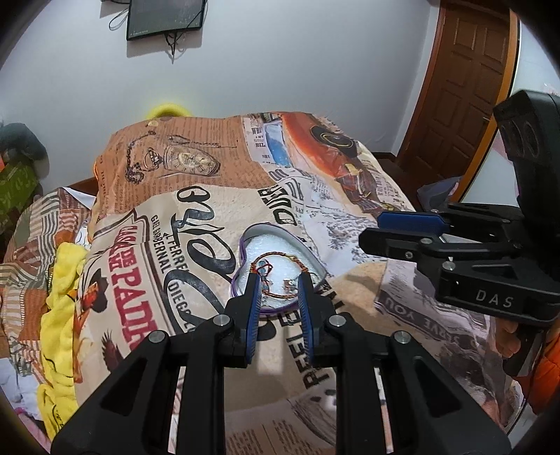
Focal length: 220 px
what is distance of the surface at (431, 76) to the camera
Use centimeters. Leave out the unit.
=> 121.8
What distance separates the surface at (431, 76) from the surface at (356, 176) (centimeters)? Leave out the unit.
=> 181.8
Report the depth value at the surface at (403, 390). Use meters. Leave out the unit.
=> 0.044
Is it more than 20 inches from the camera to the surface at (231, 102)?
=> yes
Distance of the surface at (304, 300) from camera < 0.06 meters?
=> no
